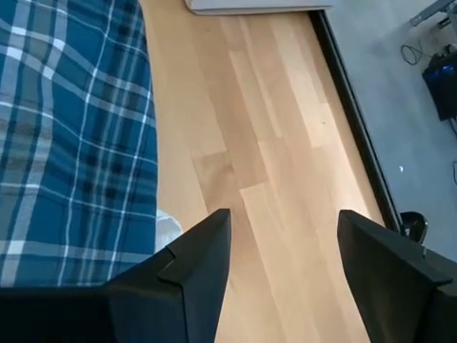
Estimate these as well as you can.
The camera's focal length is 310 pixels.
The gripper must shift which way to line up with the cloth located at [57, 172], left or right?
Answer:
left
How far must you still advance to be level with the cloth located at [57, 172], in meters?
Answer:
about 0.061 m
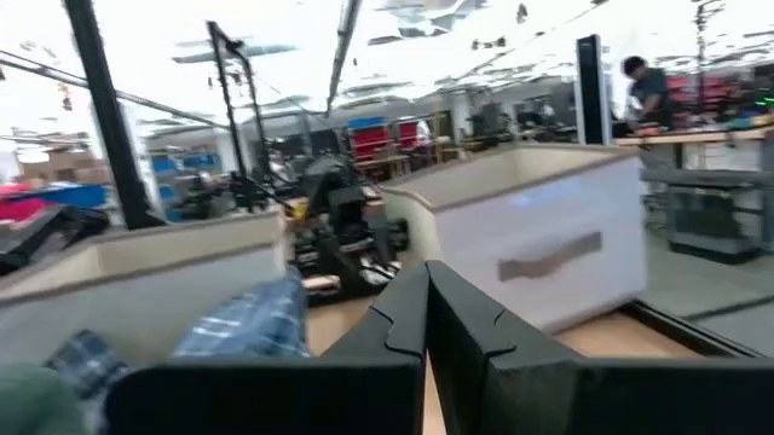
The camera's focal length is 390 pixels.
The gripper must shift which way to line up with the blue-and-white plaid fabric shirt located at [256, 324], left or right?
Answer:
left
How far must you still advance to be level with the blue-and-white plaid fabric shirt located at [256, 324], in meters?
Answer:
about 0.172 m
